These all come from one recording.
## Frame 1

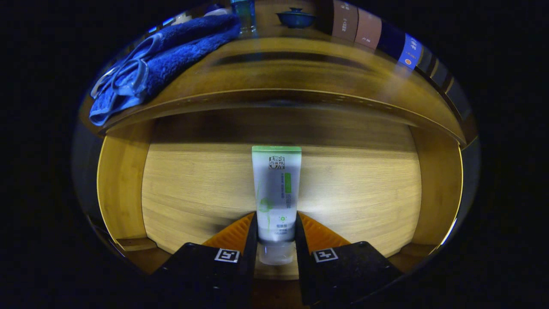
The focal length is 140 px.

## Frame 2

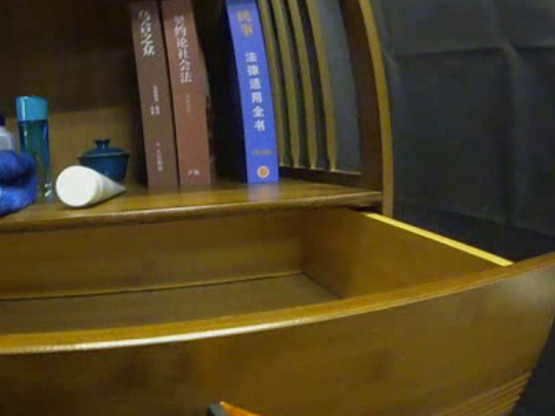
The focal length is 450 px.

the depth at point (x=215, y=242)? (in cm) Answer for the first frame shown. 7.6
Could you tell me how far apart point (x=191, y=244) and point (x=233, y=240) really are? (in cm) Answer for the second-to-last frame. 3.2
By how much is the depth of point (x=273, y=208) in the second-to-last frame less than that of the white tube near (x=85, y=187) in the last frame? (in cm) 24.2
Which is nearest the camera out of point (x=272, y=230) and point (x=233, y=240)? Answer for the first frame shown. point (x=233, y=240)
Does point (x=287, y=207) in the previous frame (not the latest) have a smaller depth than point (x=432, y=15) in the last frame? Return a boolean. True
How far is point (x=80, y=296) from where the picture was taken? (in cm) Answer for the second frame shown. 42.3
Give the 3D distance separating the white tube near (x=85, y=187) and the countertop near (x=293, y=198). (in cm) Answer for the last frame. 17.8
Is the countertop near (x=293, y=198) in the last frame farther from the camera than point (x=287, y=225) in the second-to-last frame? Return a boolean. True
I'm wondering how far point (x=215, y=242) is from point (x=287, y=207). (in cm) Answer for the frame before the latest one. 6.6
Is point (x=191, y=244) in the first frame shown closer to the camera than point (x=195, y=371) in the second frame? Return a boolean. True
